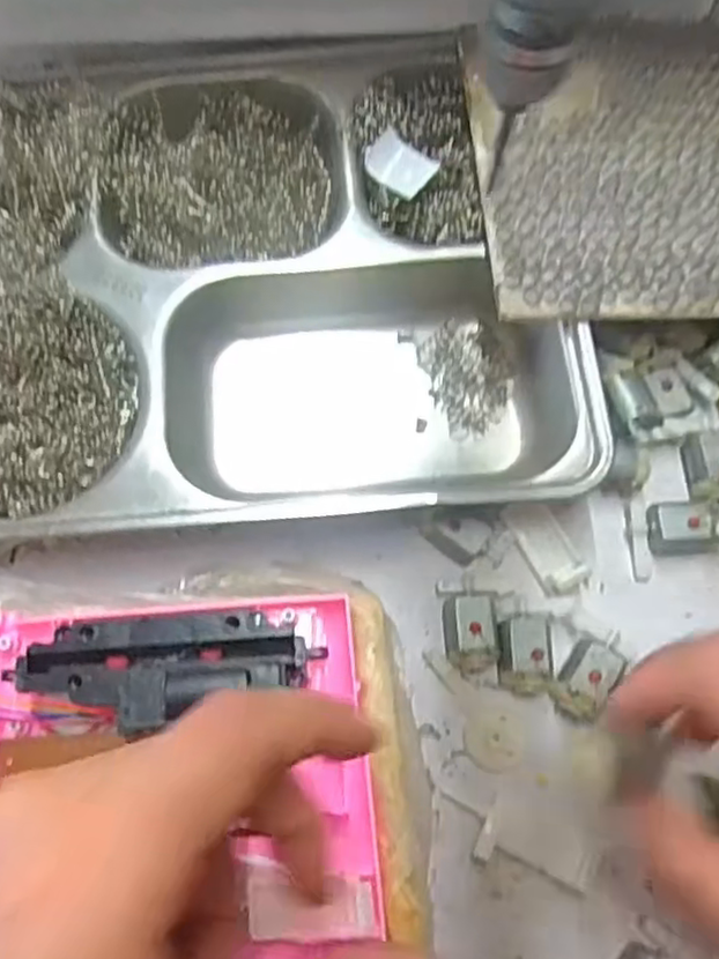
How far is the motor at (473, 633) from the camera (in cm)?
30.6
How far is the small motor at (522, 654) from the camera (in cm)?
30.2
